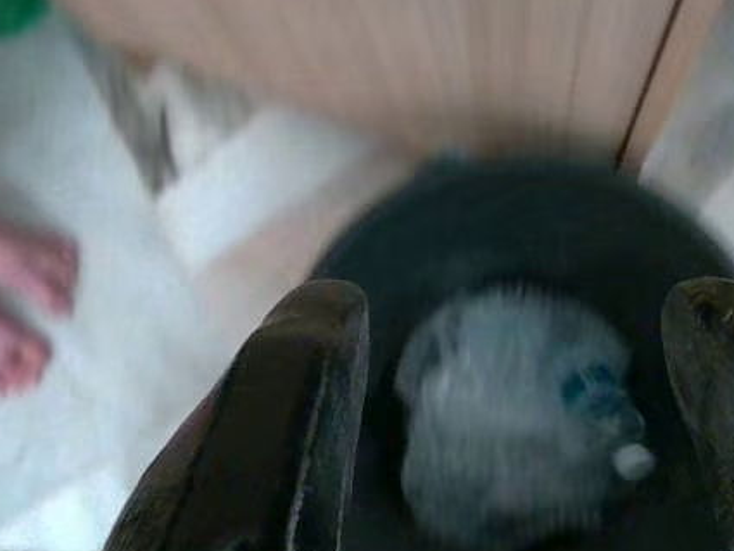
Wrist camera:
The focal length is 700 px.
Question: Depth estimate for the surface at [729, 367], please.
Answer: around 7.8 cm

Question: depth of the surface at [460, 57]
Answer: around 46.0 cm

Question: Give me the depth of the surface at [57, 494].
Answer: around 75.4 cm

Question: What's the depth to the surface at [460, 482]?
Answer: around 62.1 cm

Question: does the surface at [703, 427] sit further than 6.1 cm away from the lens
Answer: yep

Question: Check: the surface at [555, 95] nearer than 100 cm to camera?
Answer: yep

